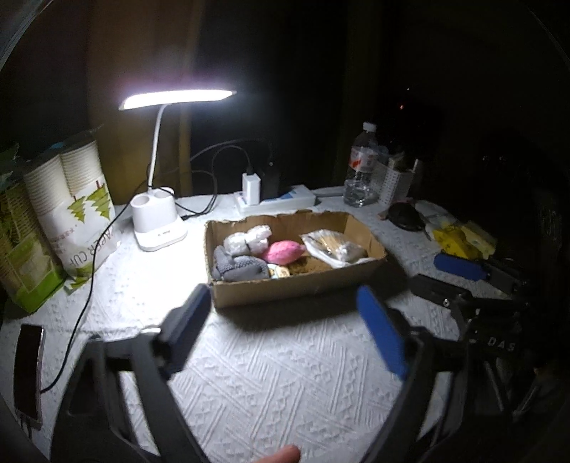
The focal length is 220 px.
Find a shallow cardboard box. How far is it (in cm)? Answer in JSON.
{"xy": [303, 289], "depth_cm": 28.8}
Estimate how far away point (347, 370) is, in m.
0.22
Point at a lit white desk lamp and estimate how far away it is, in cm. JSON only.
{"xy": [159, 228], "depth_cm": 37.8}
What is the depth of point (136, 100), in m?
0.16
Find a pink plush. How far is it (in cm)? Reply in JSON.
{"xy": [283, 252], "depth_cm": 30.9}
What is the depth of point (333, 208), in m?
0.54
